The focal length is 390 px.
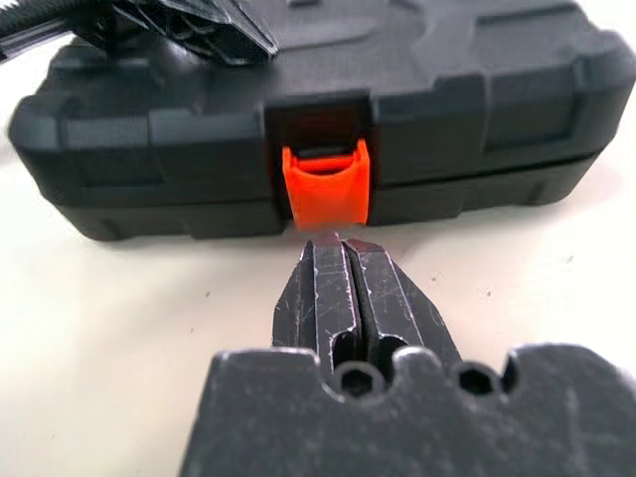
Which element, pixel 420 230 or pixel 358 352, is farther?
pixel 420 230

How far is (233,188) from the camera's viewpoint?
0.461 feet

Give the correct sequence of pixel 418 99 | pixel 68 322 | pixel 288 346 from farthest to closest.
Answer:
pixel 68 322, pixel 418 99, pixel 288 346

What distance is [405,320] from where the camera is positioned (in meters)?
0.065

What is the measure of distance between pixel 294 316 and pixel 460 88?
0.096 m

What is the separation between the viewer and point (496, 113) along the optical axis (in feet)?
0.414

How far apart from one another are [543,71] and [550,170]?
0.038 metres

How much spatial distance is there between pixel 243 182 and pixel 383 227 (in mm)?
62

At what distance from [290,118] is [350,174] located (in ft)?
0.089

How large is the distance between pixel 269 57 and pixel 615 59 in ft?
0.383

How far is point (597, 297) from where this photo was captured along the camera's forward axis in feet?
0.464

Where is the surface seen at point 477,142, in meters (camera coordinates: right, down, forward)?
(0.055, -0.032, 0.133)

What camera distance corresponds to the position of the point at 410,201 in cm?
15.0

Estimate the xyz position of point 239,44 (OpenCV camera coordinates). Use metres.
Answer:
(-0.028, -0.073, 0.146)

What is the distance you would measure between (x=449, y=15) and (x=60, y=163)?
0.157 m

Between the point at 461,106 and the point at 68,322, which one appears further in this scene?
the point at 68,322

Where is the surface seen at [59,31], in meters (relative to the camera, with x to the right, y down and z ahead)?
(-0.094, -0.076, 0.143)

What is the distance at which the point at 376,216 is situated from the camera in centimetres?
15.6

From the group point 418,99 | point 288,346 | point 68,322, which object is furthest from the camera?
point 68,322

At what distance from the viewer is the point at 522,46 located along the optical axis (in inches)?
5.30

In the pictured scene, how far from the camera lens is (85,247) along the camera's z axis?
0.176 m

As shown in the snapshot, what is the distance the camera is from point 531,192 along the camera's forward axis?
0.516 ft

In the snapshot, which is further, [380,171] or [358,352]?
[380,171]
